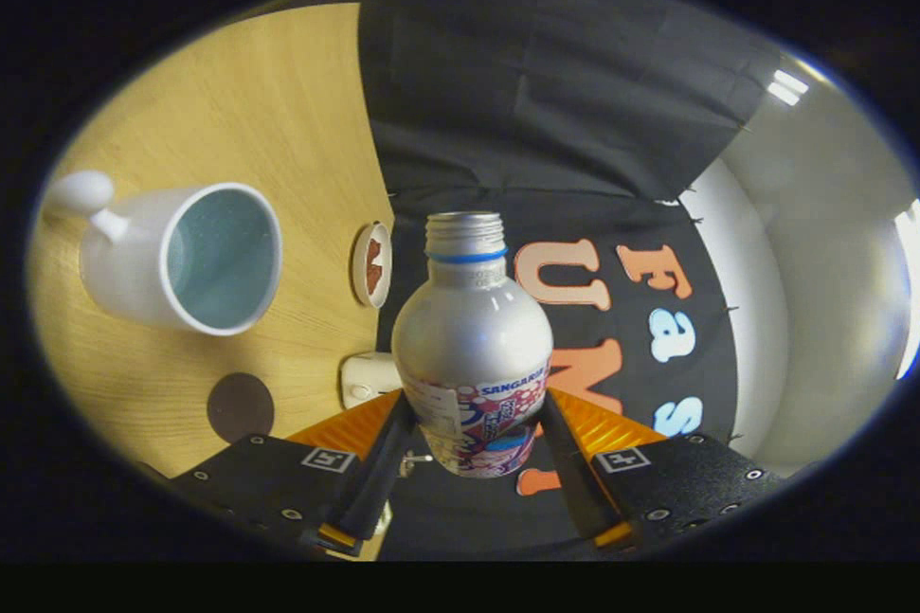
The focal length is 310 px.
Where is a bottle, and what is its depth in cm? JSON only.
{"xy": [472, 341], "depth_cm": 9.9}
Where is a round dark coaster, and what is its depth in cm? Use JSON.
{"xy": [240, 398], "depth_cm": 20.6}
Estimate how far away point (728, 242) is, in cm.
107.8
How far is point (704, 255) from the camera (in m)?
0.925
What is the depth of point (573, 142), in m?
0.768
